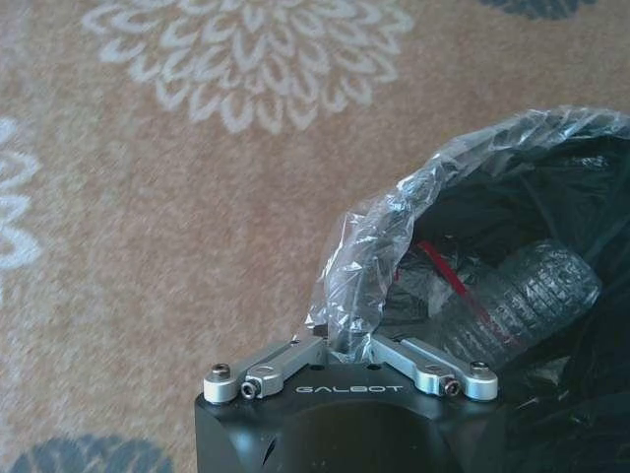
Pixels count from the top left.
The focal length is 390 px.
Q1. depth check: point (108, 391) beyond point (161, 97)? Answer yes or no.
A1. no

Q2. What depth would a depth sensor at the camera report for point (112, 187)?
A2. About 433mm from the camera.

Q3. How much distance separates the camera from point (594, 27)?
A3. It's about 622mm away.

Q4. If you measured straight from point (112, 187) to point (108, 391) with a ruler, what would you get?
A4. Looks like 218mm.

